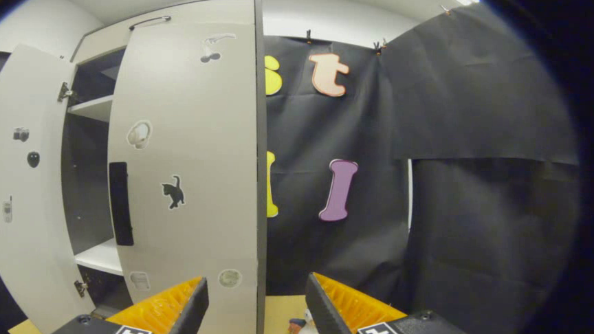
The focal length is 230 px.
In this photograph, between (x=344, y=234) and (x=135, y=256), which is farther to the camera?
(x=344, y=234)

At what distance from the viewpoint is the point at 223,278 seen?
1.167 ft

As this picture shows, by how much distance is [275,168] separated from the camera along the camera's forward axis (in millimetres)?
896

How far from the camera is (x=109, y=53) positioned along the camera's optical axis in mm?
338

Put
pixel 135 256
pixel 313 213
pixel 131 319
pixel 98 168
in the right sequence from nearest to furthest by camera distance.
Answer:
pixel 131 319, pixel 135 256, pixel 98 168, pixel 313 213

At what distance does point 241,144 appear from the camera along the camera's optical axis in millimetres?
368

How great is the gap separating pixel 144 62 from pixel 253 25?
244 mm

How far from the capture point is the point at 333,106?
37.51 inches

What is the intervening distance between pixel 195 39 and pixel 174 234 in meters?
0.444

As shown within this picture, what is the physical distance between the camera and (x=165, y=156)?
33.4cm

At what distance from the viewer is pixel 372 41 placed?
1064 mm

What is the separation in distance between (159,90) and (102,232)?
0.555 meters

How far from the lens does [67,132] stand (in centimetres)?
32.5

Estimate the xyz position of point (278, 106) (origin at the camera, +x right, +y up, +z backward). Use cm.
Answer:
(-6.9, 29.9, -91.7)

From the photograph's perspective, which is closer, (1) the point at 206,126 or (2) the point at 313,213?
(1) the point at 206,126

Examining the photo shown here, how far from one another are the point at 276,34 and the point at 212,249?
120.5cm

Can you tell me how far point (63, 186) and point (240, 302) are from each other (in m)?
0.551

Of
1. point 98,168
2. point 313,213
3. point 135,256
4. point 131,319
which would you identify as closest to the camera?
point 131,319

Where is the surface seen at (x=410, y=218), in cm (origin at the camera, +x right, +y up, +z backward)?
(56.0, -25.2, -93.6)

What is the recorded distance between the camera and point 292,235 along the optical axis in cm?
90.1

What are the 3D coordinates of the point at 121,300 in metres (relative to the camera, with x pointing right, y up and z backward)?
(-0.552, -0.490, -0.412)

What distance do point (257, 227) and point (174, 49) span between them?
43.5cm

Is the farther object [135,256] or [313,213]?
[313,213]
